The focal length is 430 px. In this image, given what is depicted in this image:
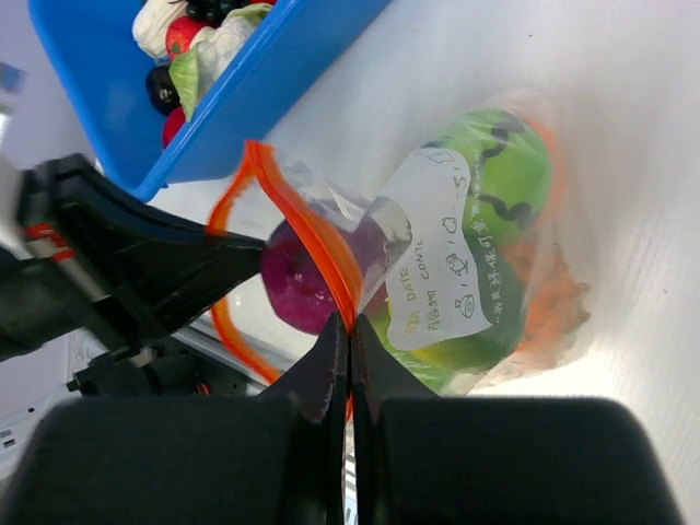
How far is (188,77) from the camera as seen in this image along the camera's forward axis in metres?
0.367

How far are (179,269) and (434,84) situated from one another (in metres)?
0.278

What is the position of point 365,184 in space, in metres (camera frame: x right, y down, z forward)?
(0.011, -0.083, 0.429)

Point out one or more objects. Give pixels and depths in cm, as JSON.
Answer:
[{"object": "blue bin", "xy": [284, 77], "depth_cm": 39.4}]

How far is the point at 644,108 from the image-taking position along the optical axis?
1.019 feet

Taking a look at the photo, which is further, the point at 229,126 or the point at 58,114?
the point at 58,114

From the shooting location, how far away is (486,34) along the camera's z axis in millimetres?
360

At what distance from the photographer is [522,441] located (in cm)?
3.2

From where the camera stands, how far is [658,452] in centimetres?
32.6

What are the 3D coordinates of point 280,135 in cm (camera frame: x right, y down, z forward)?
(-8.2, -14.7, 47.6)

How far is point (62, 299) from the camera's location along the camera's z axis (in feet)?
0.669

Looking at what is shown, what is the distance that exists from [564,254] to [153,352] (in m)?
0.527

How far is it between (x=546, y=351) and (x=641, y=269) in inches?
3.71

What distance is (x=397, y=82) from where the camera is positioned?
0.403m

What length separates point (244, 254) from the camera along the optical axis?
267mm

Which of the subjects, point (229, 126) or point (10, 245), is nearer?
point (10, 245)

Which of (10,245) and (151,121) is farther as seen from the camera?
(151,121)

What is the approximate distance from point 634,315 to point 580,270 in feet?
0.167
